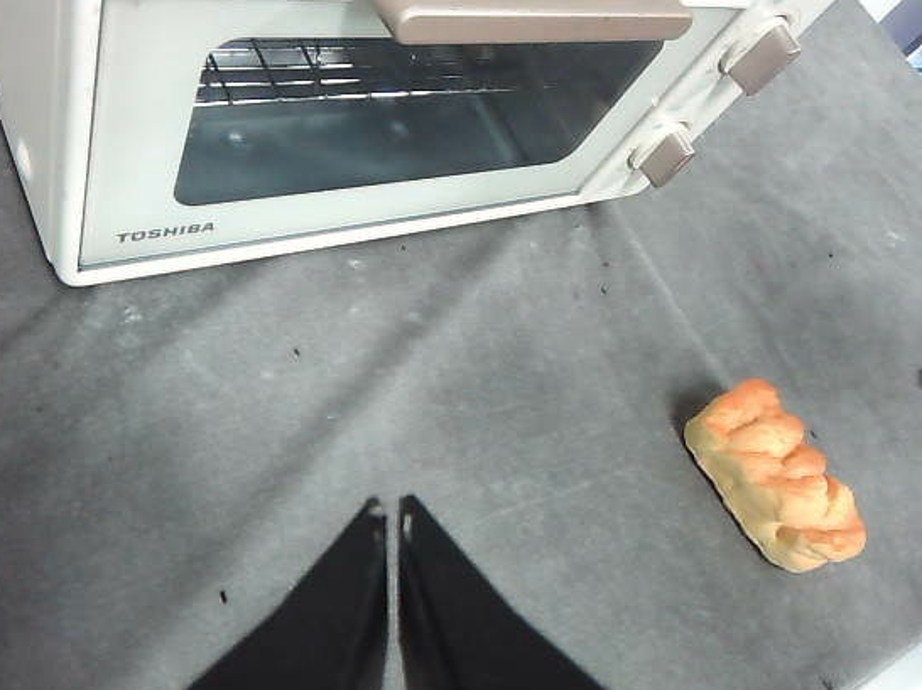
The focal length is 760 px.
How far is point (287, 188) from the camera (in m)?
0.334
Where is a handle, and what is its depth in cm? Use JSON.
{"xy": [428, 5], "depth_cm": 22.6}
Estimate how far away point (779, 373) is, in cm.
51.5
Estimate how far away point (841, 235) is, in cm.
63.5
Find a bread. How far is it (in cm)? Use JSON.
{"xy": [796, 512], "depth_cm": 39.5}
